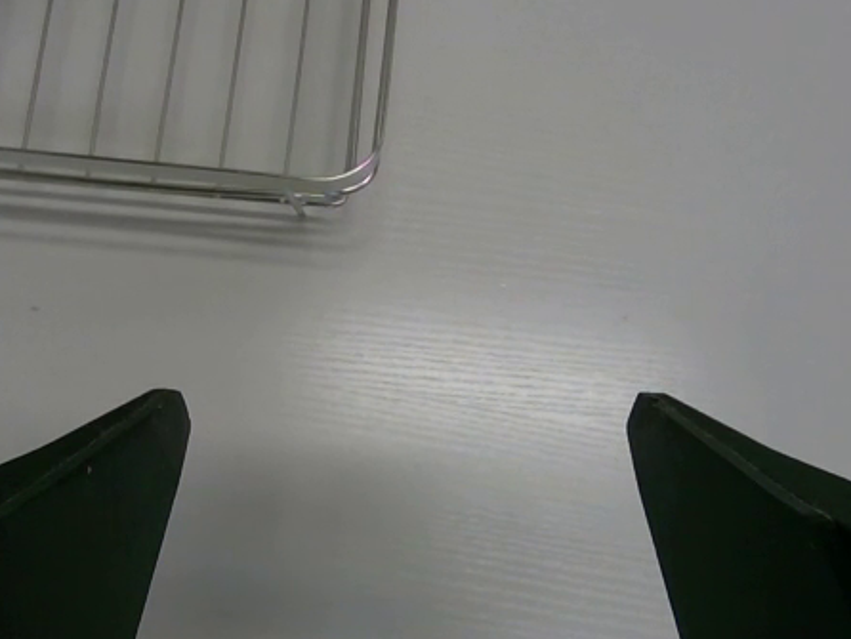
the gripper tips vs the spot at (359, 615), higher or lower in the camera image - higher
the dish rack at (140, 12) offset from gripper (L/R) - 133 mm to the left
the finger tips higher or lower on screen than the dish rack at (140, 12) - lower
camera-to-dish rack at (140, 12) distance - 377 mm
